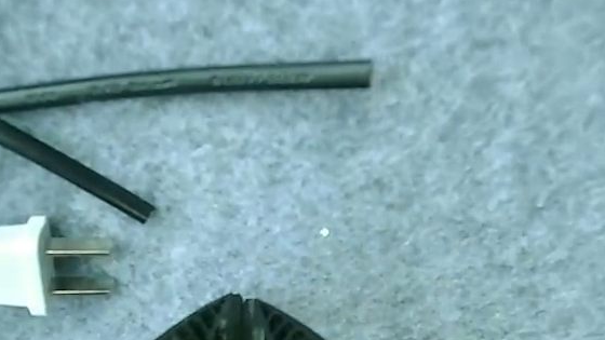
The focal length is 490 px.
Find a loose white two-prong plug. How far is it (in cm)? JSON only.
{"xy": [14, 264], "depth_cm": 11.2}
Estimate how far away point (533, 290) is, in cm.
13.1
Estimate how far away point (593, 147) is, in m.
0.11
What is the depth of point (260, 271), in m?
0.13
